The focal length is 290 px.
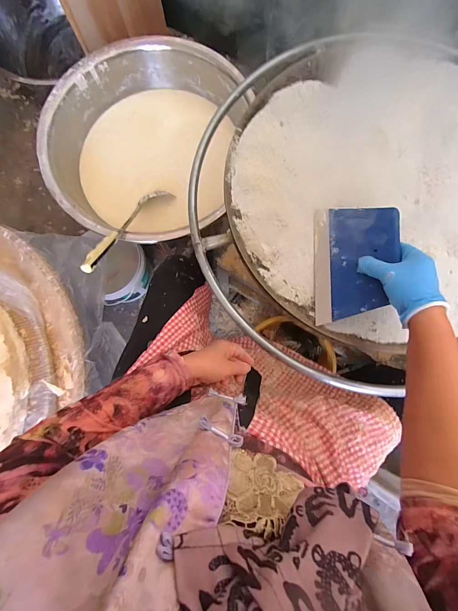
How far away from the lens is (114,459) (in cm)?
21.9

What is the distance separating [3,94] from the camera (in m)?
1.141

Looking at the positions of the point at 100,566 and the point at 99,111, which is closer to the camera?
the point at 100,566

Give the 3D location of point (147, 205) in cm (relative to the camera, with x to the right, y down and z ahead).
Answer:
(-21.6, -26.5, 77.1)

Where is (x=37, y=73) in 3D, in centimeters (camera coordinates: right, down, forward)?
(-78.8, -95.5, 119.4)

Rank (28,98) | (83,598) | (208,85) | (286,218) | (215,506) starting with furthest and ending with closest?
(28,98)
(208,85)
(286,218)
(215,506)
(83,598)

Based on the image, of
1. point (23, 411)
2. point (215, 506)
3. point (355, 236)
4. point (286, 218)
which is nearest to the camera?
point (215, 506)

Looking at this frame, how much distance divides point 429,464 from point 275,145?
0.525 meters

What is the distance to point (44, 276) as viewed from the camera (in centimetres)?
63.2

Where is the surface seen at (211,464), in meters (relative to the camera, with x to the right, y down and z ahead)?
(-0.013, 0.115, 0.211)

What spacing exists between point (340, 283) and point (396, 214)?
12.7cm

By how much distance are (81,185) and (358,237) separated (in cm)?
73.8

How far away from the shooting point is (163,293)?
0.567 metres

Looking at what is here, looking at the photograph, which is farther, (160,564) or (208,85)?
(208,85)

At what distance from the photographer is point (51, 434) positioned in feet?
1.089

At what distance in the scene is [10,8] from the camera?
41.74 inches

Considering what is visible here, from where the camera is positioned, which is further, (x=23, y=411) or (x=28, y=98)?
(x=28, y=98)

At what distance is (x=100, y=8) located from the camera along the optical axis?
0.807 m

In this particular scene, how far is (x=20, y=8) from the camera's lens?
109.0 centimetres

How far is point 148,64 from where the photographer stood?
75.6 cm

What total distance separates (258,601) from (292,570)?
0.095 ft

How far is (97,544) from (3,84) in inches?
63.93

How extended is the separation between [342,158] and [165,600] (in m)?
0.601
